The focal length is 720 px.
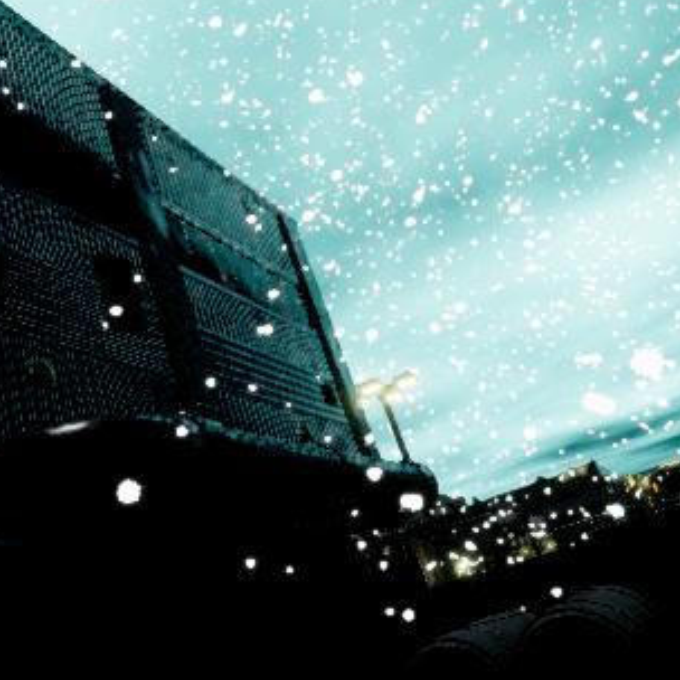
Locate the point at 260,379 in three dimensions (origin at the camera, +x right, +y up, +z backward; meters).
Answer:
(-1.84, -0.86, -15.91)

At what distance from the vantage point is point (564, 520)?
73563 mm

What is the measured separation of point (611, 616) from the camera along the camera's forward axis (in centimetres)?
534

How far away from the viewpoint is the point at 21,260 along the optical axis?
10.1 metres

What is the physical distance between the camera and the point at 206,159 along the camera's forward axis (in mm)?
18503

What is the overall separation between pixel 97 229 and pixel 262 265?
7308 mm

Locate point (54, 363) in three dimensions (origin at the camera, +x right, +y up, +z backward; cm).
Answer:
(-412, -32, -975)

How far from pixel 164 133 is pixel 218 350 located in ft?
19.6

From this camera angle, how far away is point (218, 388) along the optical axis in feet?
45.7

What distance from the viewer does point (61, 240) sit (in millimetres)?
11255

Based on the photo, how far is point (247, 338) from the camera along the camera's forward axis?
16227 mm

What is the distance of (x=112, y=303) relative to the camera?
454 inches

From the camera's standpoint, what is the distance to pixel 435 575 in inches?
1554

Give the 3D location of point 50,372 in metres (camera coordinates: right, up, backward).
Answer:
(-4.01, -0.43, -9.31)
